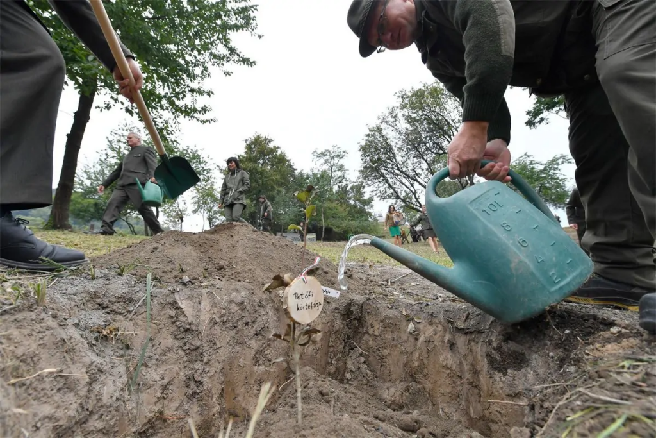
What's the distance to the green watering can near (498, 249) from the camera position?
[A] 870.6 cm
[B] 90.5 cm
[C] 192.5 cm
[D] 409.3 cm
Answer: [B]
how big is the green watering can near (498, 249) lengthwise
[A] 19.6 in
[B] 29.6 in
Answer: [A]
